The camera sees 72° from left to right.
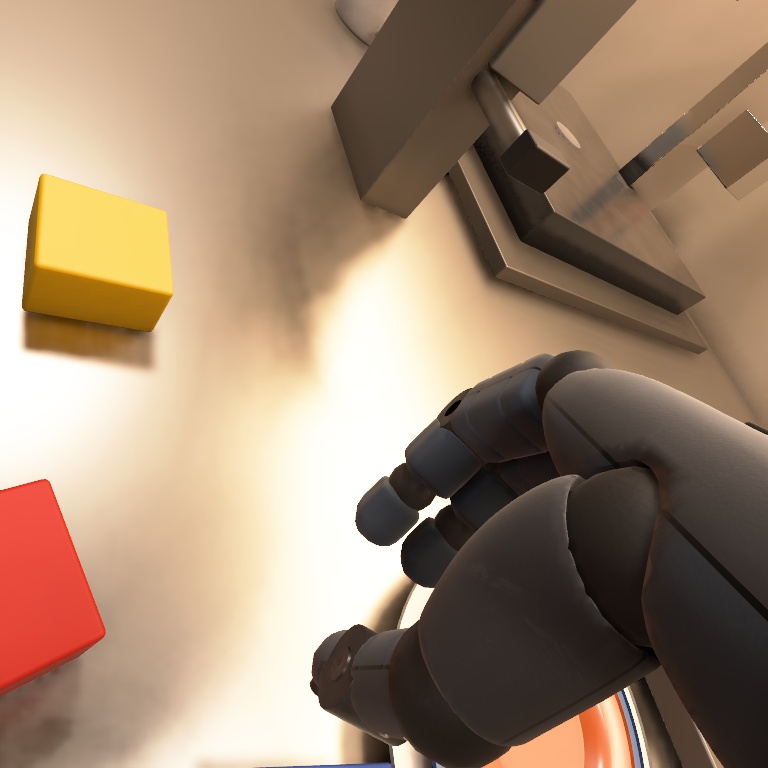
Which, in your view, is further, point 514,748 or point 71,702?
point 514,748

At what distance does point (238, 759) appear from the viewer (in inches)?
6.95

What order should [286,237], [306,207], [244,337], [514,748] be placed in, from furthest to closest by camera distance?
[306,207] → [286,237] → [244,337] → [514,748]

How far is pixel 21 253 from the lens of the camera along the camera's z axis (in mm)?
222

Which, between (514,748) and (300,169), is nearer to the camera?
(514,748)

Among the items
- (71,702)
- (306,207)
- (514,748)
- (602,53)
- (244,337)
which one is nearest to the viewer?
(71,702)

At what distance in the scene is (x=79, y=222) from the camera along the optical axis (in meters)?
0.211

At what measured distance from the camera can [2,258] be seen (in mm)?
216

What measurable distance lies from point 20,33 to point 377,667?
14.41 inches

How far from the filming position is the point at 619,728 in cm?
25.9

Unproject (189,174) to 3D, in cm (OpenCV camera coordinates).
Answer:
(-11.5, -12.4, 31.2)

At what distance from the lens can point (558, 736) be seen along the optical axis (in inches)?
9.62

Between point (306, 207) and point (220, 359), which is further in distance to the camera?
point (306, 207)

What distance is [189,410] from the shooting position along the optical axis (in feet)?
0.762

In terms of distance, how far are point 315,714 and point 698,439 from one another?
0.188 metres

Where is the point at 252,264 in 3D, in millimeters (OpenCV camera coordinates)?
(-76, -69, 306)

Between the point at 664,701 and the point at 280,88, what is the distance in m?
0.513

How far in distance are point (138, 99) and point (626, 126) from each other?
1.022 metres

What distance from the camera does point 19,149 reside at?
0.248 meters

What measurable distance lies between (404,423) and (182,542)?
0.488ft

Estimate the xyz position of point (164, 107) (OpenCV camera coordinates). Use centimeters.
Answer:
(-13.7, -17.3, 33.1)

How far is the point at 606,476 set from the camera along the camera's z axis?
0.073 meters

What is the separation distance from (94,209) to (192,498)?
12.6cm
